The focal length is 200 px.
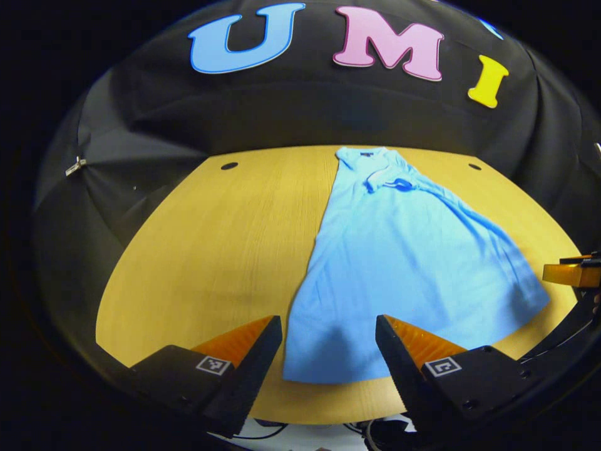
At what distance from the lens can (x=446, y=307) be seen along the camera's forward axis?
17.0cm

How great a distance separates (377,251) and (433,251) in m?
0.085

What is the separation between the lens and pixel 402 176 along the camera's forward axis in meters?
0.383

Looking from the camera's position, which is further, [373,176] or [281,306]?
[373,176]

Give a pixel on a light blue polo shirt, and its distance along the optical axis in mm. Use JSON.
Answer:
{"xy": [407, 257], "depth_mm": 240}

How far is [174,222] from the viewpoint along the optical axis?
1.188 ft

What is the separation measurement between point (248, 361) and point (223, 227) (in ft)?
0.944

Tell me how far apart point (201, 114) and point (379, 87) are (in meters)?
0.541

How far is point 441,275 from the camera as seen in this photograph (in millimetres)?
206

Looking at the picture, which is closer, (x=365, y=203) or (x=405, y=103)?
(x=365, y=203)

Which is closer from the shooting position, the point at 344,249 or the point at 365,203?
the point at 344,249

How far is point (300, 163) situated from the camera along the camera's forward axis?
52.2 centimetres

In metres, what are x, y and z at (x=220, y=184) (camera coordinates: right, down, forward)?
(-0.203, -0.115, 0.471)

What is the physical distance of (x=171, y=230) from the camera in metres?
0.340

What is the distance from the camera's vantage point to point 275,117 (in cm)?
53.7

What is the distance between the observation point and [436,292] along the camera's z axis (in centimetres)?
18.9

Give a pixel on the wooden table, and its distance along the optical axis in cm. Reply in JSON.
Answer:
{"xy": [213, 250], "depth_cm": 29.0}

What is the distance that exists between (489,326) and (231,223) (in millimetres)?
422

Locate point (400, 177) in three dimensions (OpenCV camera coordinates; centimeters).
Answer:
(20.7, -11.8, 38.1)
